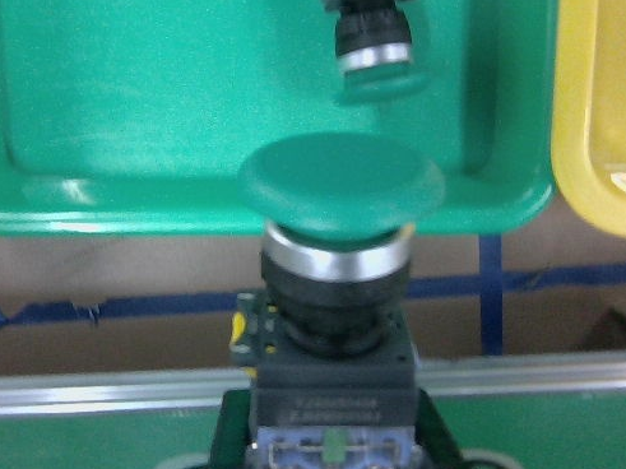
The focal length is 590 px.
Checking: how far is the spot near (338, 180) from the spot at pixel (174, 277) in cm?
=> 16.9 cm
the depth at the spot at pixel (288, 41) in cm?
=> 24.6 cm
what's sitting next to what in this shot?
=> a yellow bin is next to a green one, on its right.
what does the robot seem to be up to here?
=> it looks like the robot is moving its tool around some shiny bins, maybe to pick or place something.
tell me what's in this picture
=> a black tool with a silver ring and a rounded green end sticks up in front of a shiny green bin, with part of a yellow bin, some dark blue lines and a metal rail also in view.
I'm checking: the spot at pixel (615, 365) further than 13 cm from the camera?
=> yes
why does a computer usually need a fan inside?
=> it blows hot air away so the parts don't overheat.
